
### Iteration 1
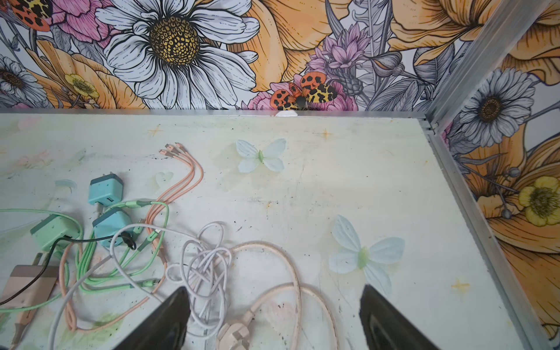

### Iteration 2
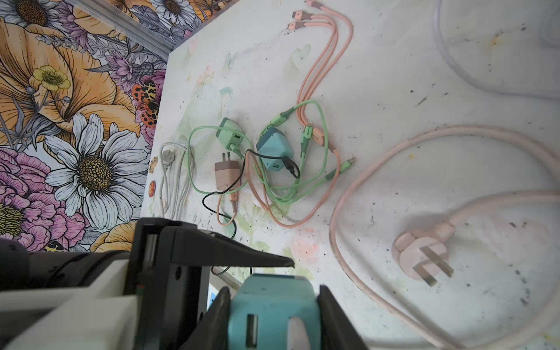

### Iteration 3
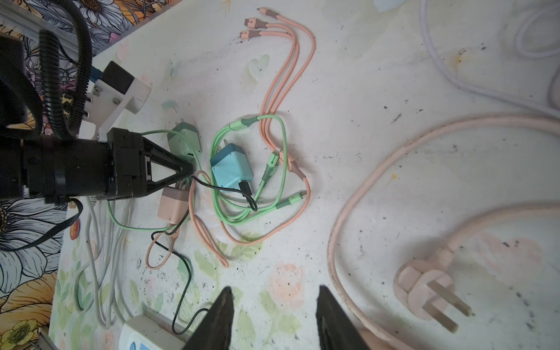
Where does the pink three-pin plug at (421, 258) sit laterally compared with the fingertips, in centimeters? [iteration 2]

right 11.8cm

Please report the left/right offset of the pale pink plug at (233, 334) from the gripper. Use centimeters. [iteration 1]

left 4.4cm

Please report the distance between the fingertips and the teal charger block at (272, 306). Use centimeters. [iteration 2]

1.1cm

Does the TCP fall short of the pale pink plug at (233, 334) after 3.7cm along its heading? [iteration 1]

yep

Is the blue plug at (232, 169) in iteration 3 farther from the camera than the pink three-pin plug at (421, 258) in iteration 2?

yep

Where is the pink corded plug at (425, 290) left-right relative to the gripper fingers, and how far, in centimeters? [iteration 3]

right 10.7cm

